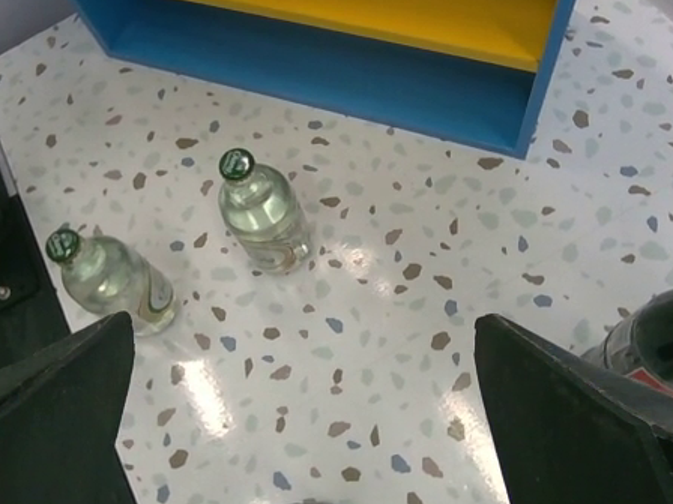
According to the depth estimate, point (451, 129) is 60.6 centimeters from the camera.
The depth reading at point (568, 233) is 56.0 centimeters.
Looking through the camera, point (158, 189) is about 63.5 centimeters away.
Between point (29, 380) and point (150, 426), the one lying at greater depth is point (150, 426).
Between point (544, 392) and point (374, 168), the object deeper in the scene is point (374, 168).
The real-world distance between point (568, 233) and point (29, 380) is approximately 53.7 centimeters.
